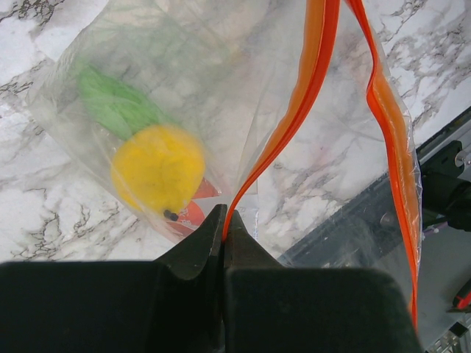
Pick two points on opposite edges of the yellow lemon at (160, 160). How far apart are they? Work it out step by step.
Real size ≈ 9.3 cm
Opposite edges: (137, 208), (178, 127)
Size in pixels = sqrt((178 - 137)^2 + (208 - 127)^2) = 91 px
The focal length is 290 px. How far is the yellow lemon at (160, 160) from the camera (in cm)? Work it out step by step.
Depth = focal length * real size / size in pixels = 290 * 9.3 / 91 = 29.6 cm
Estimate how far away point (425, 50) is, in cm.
40.6
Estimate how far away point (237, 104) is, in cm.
31.9
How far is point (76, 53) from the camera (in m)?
0.247
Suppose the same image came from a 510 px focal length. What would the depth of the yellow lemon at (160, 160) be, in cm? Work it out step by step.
Depth = focal length * real size / size in pixels = 510 * 9.3 / 91 = 52.1 cm
